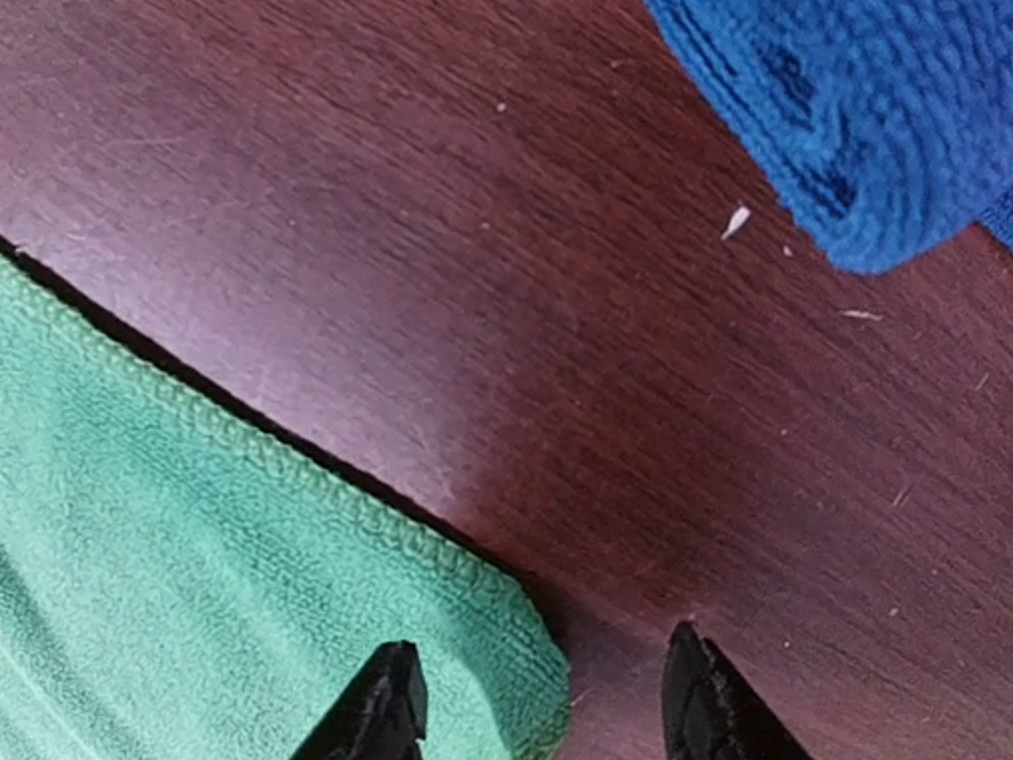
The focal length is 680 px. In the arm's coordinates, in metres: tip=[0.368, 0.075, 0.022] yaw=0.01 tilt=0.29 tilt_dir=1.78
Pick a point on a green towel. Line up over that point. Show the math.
Green towel: pixel (135, 594)
Where the gripper would land: (549, 644)
Error right in the image ≈ -0.080 m
Error up in the image ≈ 0.000 m
Image right, in the arm's axes = (cos(yaw), sin(yaw)) = (cos(0.01), sin(0.01)) = (1.000, 0.010)
Image up, in the arm's axes = (-sin(yaw), cos(yaw)) = (-0.010, 1.000)
Move = error right * image right + error up * image up = -0.080 * (1.000, 0.010) + 0.000 * (-0.010, 1.000) = (-0.080, -0.001) m
Target = tip + move = (0.368, 0.075) + (-0.080, -0.001) = (0.288, 0.074) m
Length of the move = sqrt((-0.080)^2 + (-0.001)^2) = 0.080 m
Lined up already (within 0.02 m)? 0.080 >= 0.02, so no
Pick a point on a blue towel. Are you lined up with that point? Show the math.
Blue towel: pixel (919, 19)
Where the gripper would land: (549, 644)
Error right in the image ≈ 0.026 m
Error up in the image ≈ 0.078 m
Image right, in the arm's axes = (cos(yaw), sin(yaw)) = (cos(0.01), sin(0.01)) = (1.000, 0.010)
Image up, in the arm's axes = (-sin(yaw), cos(yaw)) = (-0.010, 1.000)
Move = error right * image right + error up * image up = 0.026 * (1.000, 0.010) + 0.078 * (-0.010, 1.000) = (0.025, 0.078) m
Target = tip + move = (0.368, 0.075) + (0.025, 0.078) = (0.393, 0.153) m
Length of the move = sqrt(0.025^2 + 0.078^2) = 0.082 m
Lined up (within 0.02 m)? 0.082 >= 0.02, so no
